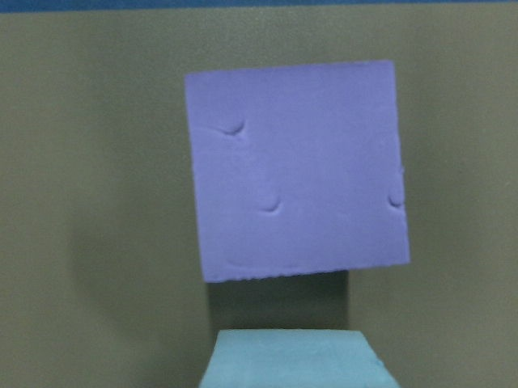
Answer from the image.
- grip width for the purple block: 0.060m
- the purple block distance from viewpoint: 0.108m
